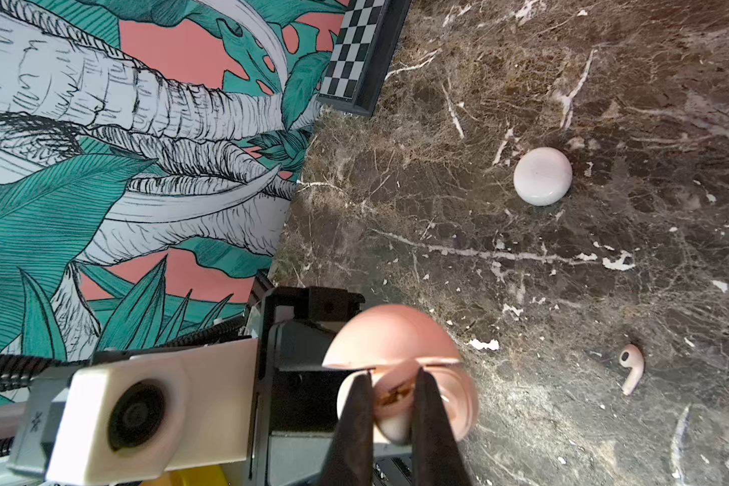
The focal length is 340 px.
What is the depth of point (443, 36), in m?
0.454
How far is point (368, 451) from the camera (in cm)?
6.8
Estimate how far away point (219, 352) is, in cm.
15.7
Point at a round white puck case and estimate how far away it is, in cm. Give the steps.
Location: (542, 176)
Endpoints: (519, 160), (566, 192)
Size in the image = √((566 - 519)² + (192 - 160)²) = 57 px
Actual size ≈ 4.8 cm
Distance = focal length · actual size / size in the image = 340 · 4.8 / 57 = 28.6 cm
